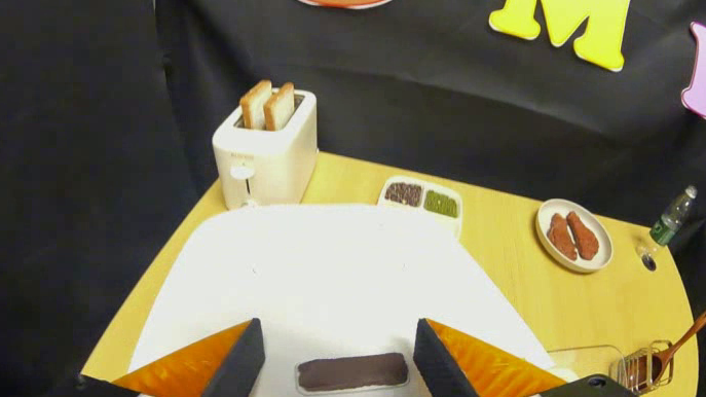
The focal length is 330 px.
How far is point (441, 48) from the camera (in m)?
0.555
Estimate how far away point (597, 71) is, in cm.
50.0
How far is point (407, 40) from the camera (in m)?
0.554
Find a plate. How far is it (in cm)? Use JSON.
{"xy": [560, 206], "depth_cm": 58.7}
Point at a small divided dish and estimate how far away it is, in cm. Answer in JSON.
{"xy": [414, 192], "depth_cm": 58.5}
